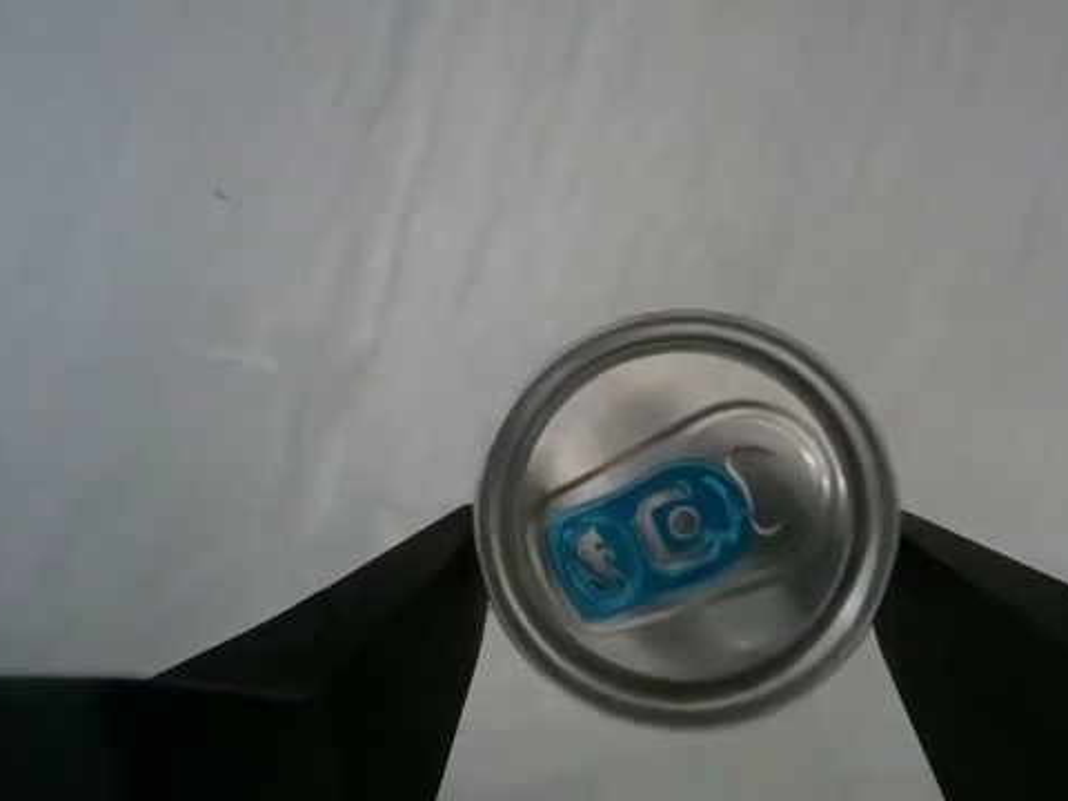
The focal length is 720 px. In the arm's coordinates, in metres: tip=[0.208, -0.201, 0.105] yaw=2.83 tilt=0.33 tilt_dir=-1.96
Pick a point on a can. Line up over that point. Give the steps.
Can: at (681, 512)
Where the gripper would land: (671, 532)
Gap right in the picture ≈ -0.001 m
Gap up in the picture ≈ 0.006 m
Picture right, in the arm's axes = (cos(yaw), sin(yaw)) = (cos(2.83), sin(2.83)) = (-0.952, 0.307)
Picture up, in the arm's axes = (-sin(yaw), cos(yaw)) = (-0.307, -0.952)
Move = gap right × picture right + gap up × picture up = -0.001 × (-0.952, 0.307) + 0.006 × (-0.307, -0.952) = (-0.001, -0.006) m
New position = tip + move = (0.208, -0.201) + (-0.001, -0.006) = (0.207, -0.207) m
Distance to move = √((-0.001)² + (-0.006)²) = 0.006 m
Lined up before moving (within 0.02 m)? 0.006 < 0.02, so yes
